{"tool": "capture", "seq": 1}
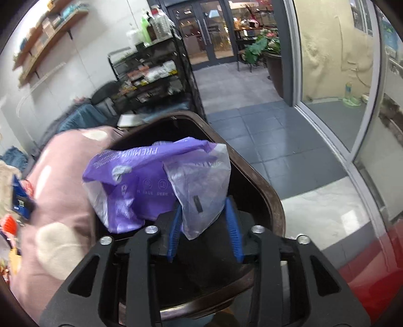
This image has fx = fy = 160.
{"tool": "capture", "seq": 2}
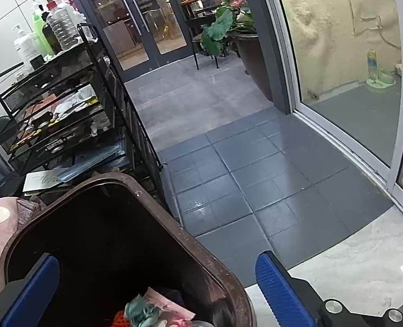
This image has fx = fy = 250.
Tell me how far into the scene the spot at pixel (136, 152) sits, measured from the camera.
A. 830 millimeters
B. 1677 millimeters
A.

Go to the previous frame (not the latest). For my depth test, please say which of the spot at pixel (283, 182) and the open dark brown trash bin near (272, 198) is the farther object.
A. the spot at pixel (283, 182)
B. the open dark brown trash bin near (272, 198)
A.

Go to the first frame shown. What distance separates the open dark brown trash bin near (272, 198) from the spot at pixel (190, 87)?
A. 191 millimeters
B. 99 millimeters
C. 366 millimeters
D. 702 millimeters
D.

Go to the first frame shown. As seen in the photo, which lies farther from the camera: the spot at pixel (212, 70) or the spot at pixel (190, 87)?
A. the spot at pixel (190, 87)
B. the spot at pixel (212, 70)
B.

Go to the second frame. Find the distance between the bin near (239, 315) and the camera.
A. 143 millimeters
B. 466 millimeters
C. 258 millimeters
A.

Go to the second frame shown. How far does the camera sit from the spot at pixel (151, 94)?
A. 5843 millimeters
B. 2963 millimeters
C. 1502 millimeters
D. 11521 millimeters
B.

